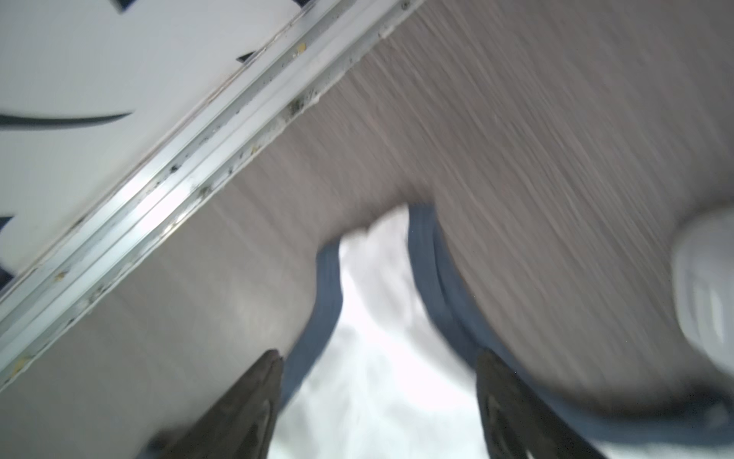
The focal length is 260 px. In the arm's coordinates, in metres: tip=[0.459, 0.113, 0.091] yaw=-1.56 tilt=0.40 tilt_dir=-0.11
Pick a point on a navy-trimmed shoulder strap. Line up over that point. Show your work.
Navy-trimmed shoulder strap: at (373, 278)
Going straight down, the gripper lands at: (364, 299)
Offset right in the picture ~ 0.006 m
Offset up in the picture ~ 0.013 m
Picture right, in the arm's axes = (cos(yaw), sin(yaw)) = (cos(-1.56), sin(-1.56)) = (0.011, -1.000)
Picture up, in the arm's axes = (-sin(yaw), cos(yaw)) = (1.000, 0.011)
Move = offset right * picture right + offset up * picture up = 0.006 * (0.011, -1.000) + 0.013 * (1.000, 0.011) = (0.013, -0.006) m
New position = tip + move = (0.459, 0.113) + (0.013, -0.006) = (0.472, 0.107) m
Length of the move = sqrt(0.013**2 + (-0.006)**2) = 0.014 m
Lined up to begin with (within 0.02 m)? 0.014 < 0.02, so yes
